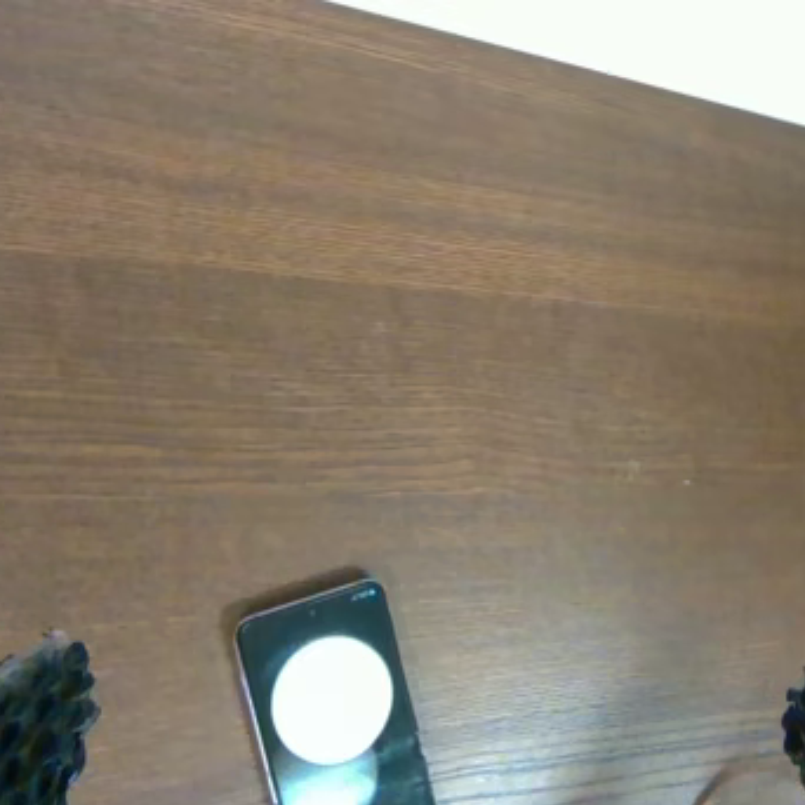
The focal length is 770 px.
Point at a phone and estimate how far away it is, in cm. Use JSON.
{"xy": [318, 650], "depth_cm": 34.8}
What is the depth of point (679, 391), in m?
0.461
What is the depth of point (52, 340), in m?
0.321
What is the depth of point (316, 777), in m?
0.342
